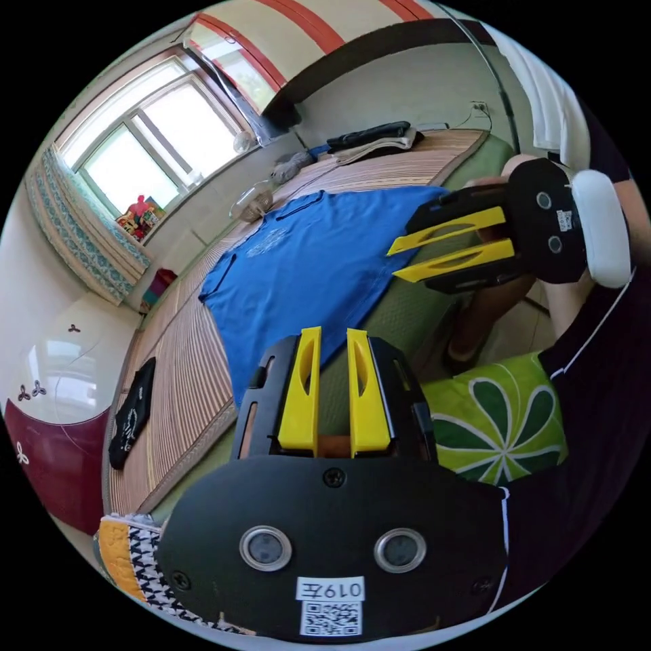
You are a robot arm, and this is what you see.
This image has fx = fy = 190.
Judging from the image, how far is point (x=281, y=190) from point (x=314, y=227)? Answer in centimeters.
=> 147.2 cm
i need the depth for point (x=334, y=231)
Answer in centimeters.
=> 47.0 cm
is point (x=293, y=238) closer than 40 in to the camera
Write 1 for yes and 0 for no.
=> 1
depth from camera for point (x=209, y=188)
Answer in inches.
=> 64.7 in
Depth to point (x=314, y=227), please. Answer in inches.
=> 21.5 in
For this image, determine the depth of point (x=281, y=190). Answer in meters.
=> 1.509 m
